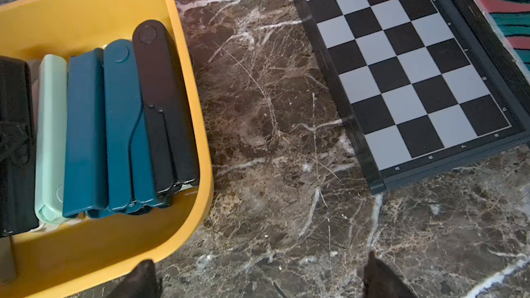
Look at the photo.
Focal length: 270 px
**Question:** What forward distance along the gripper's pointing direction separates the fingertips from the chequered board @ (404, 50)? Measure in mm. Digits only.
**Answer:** 185

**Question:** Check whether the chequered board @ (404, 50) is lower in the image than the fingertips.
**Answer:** No.

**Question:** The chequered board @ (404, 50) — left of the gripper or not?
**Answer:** No.

